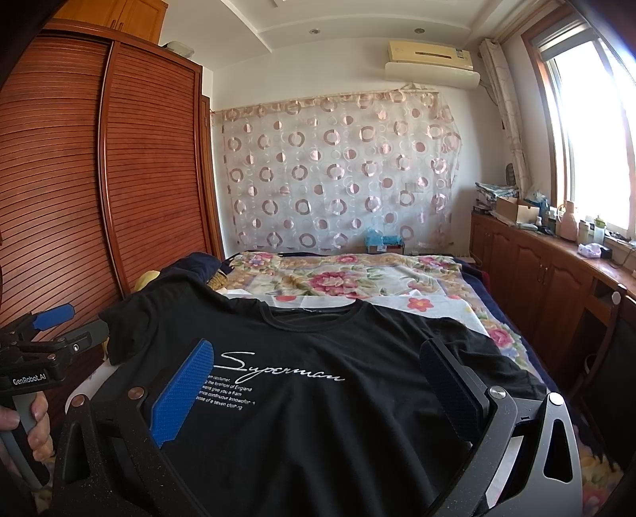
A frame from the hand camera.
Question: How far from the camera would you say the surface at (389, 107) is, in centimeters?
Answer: about 167.6 cm

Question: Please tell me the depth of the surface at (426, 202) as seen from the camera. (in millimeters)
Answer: about 1891 mm

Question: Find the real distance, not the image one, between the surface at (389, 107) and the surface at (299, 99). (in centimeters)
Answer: about 77.7 cm

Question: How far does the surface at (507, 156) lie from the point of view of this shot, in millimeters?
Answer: about 1539 mm

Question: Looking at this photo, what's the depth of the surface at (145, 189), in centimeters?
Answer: about 85.2 cm

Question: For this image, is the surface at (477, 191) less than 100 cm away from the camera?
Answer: no

